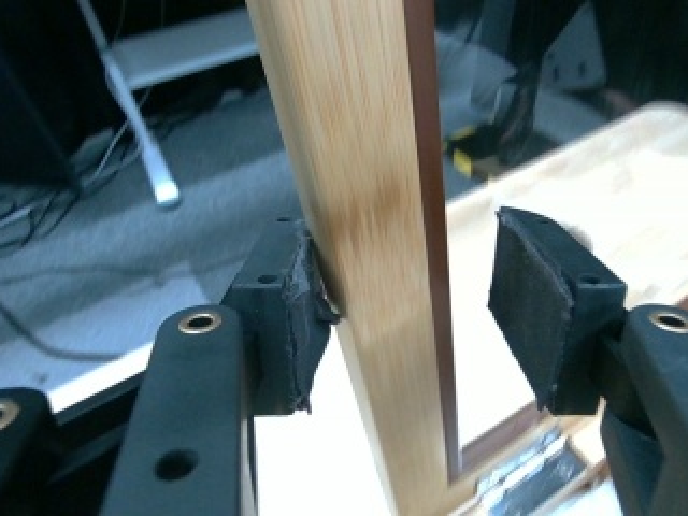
Who is nearer to the camera, the spot at pixel (76, 233) or the spot at pixel (411, 495)?
Of the spot at pixel (76, 233) and the spot at pixel (411, 495), the camera is closer to the spot at pixel (411, 495).

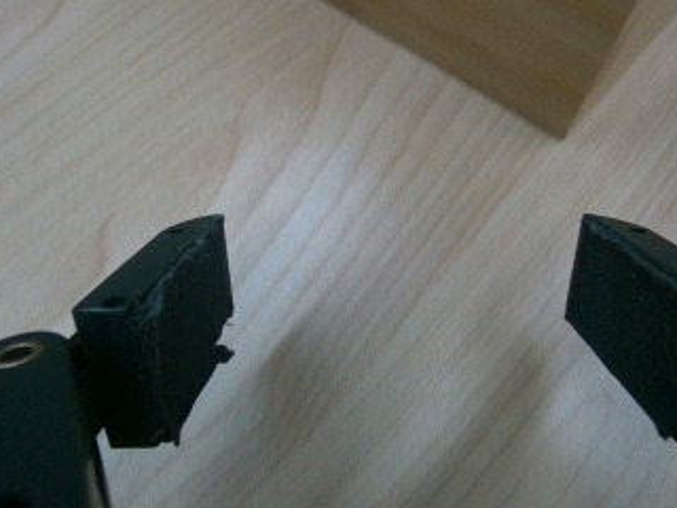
Who is nearer to the camera, the spot at pixel (303, 96) or the spot at pixel (582, 411)?
Of the spot at pixel (303, 96) and the spot at pixel (582, 411), the camera is closer to the spot at pixel (582, 411).

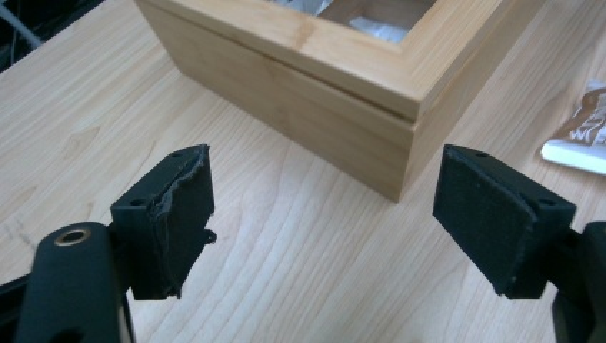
Who is nearer to the camera, the spot at pixel (580, 167) or the spot at pixel (140, 285)?
Of the spot at pixel (580, 167) and the spot at pixel (140, 285), the camera is closer to the spot at pixel (140, 285).

